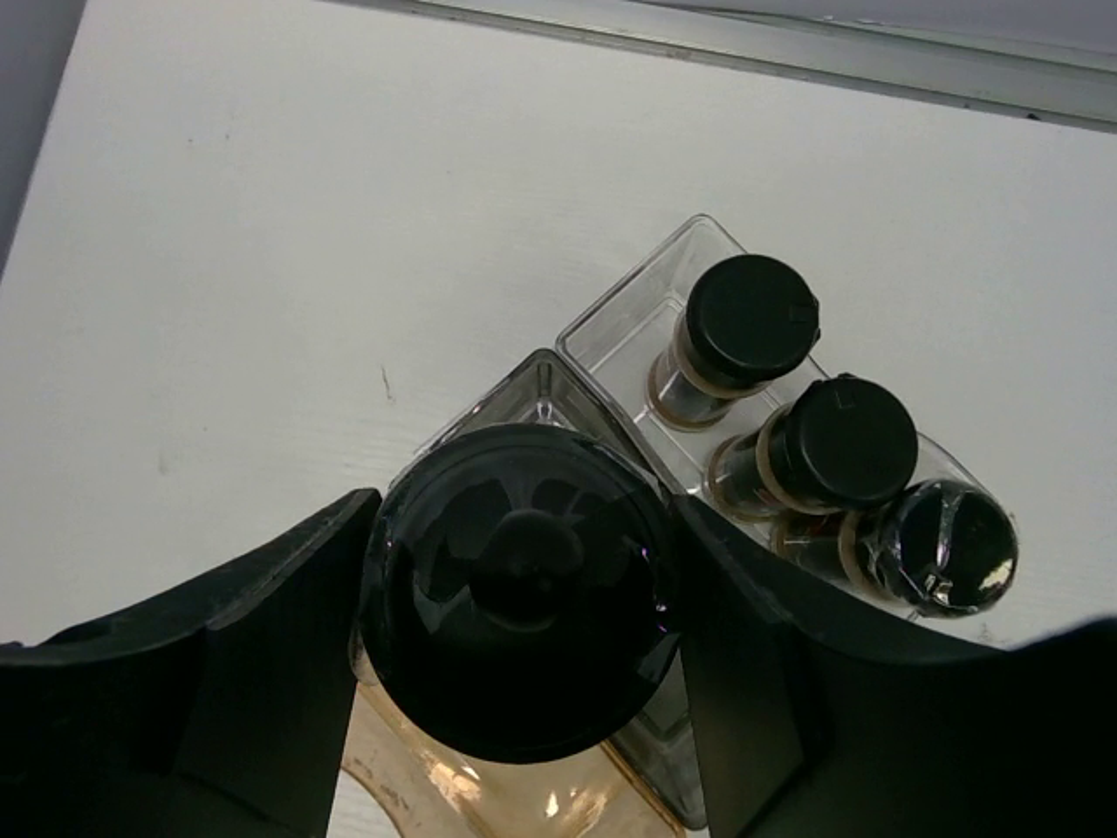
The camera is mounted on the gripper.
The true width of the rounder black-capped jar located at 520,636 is 56 millimeters.
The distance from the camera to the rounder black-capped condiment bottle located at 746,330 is 206 millimeters.
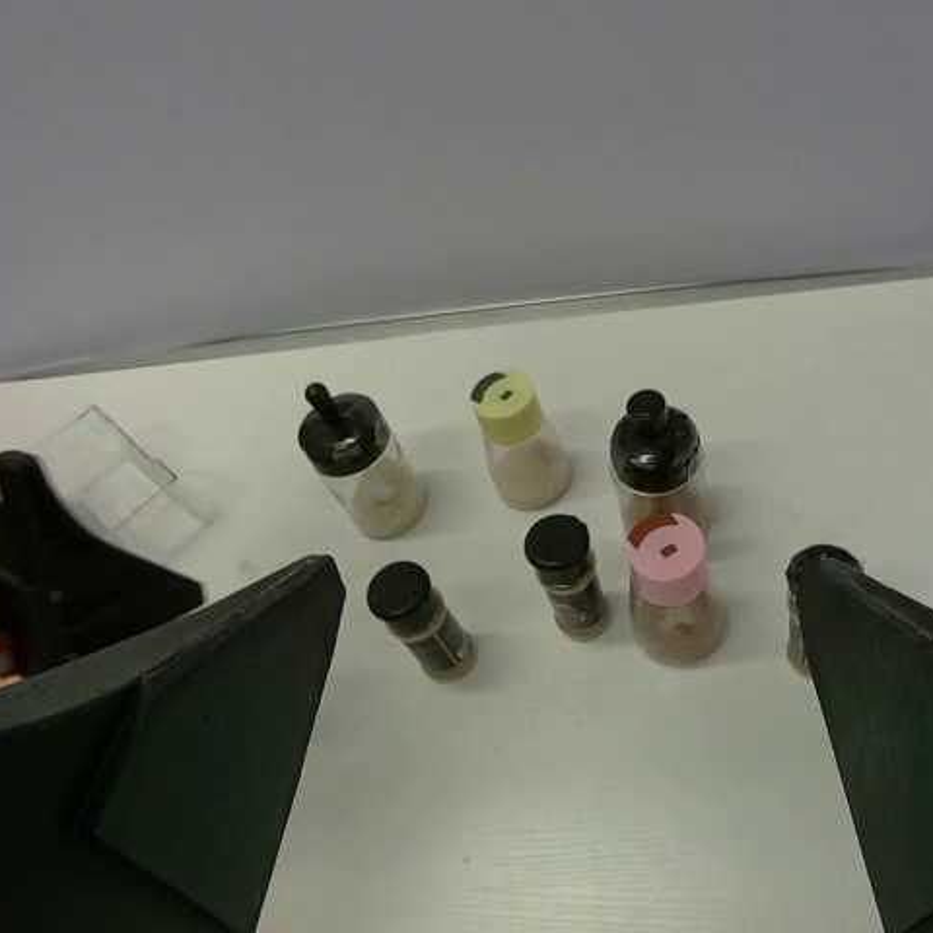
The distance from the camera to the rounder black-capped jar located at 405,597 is 458 millimeters.
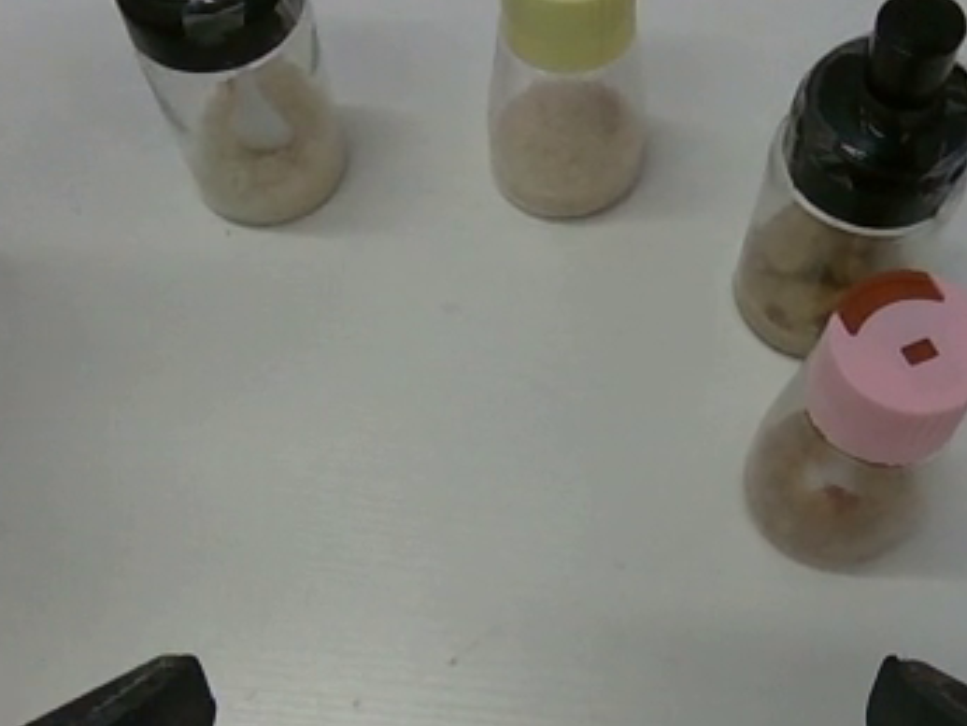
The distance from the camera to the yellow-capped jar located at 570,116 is 394 millimeters.
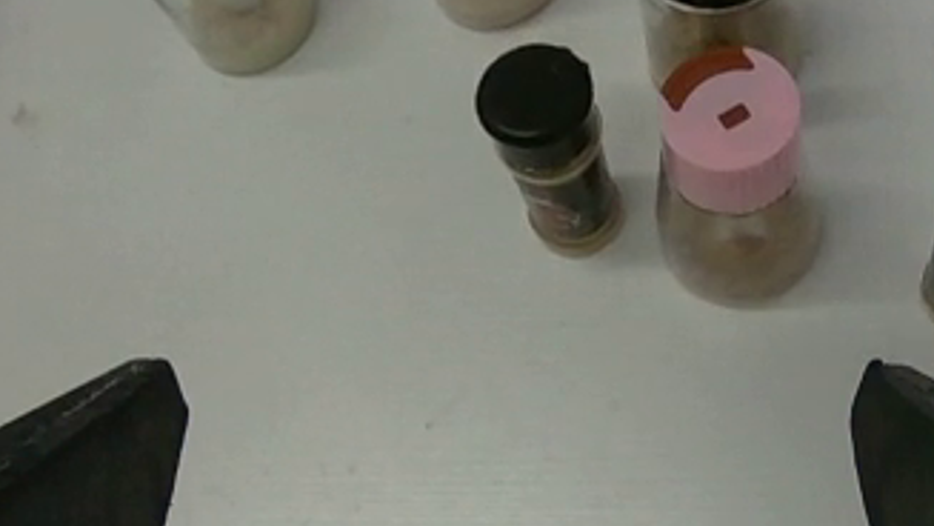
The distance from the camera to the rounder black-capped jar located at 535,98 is 381 millimeters.
